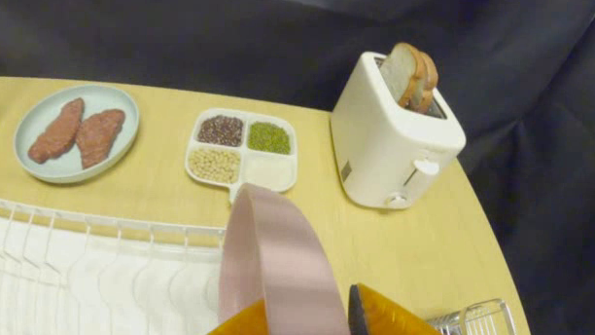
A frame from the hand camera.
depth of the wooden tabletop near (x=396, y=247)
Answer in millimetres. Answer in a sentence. The z-distance from the camera to the wooden tabletop near (x=396, y=247) is 428 millimetres.
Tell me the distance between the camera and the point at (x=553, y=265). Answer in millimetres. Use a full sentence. The distance from the camera to the point at (x=553, y=265) comes out to 637 millimetres.
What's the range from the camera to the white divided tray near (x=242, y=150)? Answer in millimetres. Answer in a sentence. Looking through the camera, the white divided tray near (x=242, y=150) is about 482 millimetres away.
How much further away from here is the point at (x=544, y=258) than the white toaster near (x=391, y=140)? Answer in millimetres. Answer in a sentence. From the camera, the point at (x=544, y=258) is more distant than the white toaster near (x=391, y=140) by 309 millimetres.
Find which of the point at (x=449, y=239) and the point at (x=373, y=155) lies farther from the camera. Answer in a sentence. When the point at (x=449, y=239) and the point at (x=373, y=155) are compared by camera distance, the farther is the point at (x=449, y=239).
